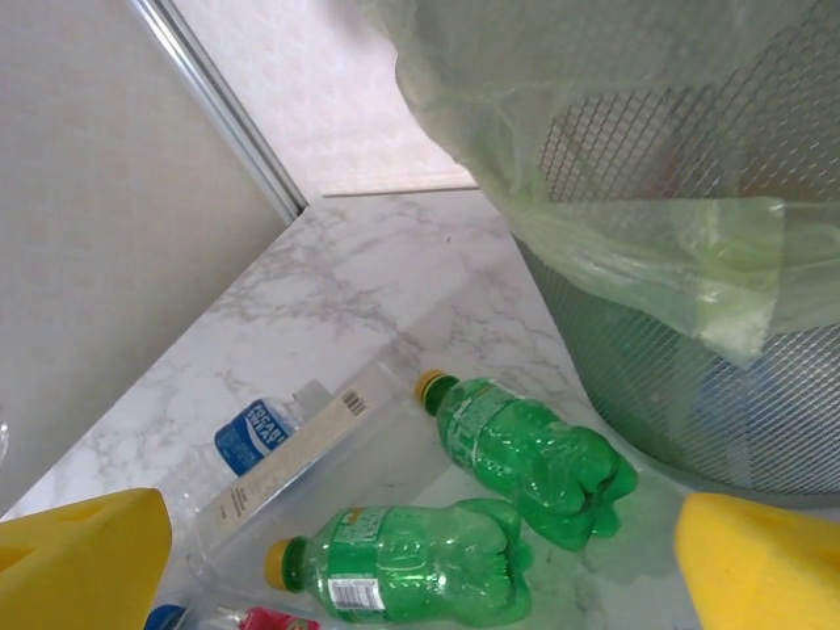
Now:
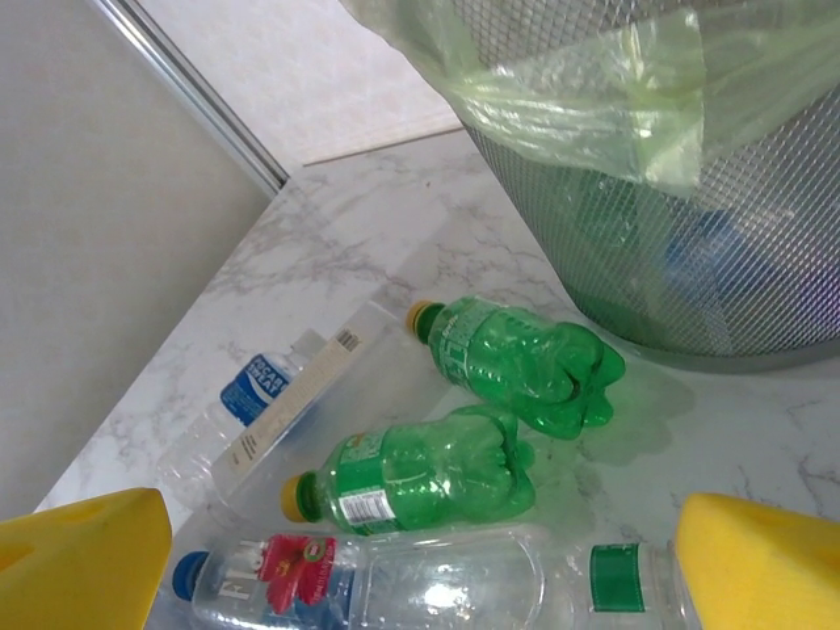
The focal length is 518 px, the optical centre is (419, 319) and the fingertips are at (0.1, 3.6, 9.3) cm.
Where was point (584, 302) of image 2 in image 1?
[602, 406]
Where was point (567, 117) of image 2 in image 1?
[629, 266]
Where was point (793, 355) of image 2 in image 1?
[814, 499]
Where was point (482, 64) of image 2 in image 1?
[547, 196]
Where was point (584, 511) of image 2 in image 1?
[581, 626]
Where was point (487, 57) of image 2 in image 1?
[553, 189]
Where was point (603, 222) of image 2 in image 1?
[638, 343]
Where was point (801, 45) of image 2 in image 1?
out of view
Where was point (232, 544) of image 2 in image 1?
[209, 608]
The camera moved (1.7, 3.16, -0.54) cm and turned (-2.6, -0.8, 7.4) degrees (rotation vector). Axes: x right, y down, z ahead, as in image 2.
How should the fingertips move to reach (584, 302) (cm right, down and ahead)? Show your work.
Match in image 1: (602, 406)
Lens distortion: small
With the camera's turn undone = (602, 406) rotated by (2.6, 0.8, -7.4) degrees = (617, 358)
Disparity in y = 358 − 302 = 56 px
Pixels from centre = 358 − 319 = 39 px
Depth = (focal length × move down − pixels from centre × move ahead) / disparity = (518 × 3.16 − 39 × (-0.54)) / 56 = (1636.88 − (-21.06)) / 56 = 1657.94 / 56 = 29.6 cm
Right of the camera = (x − centre x) × depth / focal length = (584 − 419) × 29.6 / 518 = 9.4 cm
Down from the camera = (y − centre y) × depth / focal length = (302 − 319) × 29.6 / 518 = -1.0 cm
From the fingertips = (right, down, depth) − fingertips = (9.4, -1.0, 29.6) − (0.1, 3.6, 9.3) = (9.3, -4.6, 20.3) cm
Between the fingers? no
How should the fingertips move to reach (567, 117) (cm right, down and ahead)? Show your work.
Match in image 1: (629, 266)
Lens distortion: small
With the camera's turn undone = (629, 266) rotated by (2.6, 0.8, -7.4) degrees = (629, 214)
Disparity in y = 214 − 117 = 97 px
Pixels from centre = 214 − 319 = -105 px
Depth = (focal length × move down − pixels from centre × move ahead) / disparity = (518 × 3.16 − (-105) × (-0.54)) / 97 = (1636.88 − 56.7) / 97 = 1580.18 / 97 = 16.3 cm
Right of the camera = (x − centre x) × depth / focal length = (567 − 419) × 16.3 / 518 = 4.7 cm
Down from the camera = (y − centre y) × depth / focal length = (117 − 319) × 16.3 / 518 = -6.4 cm
From the fingertips = (right, down, depth) − fingertips = (4.7, -6.4, 16.3) − (0.1, 3.6, 9.3) = (4.6, -10.0, 7.0) cm
Between the fingers? no
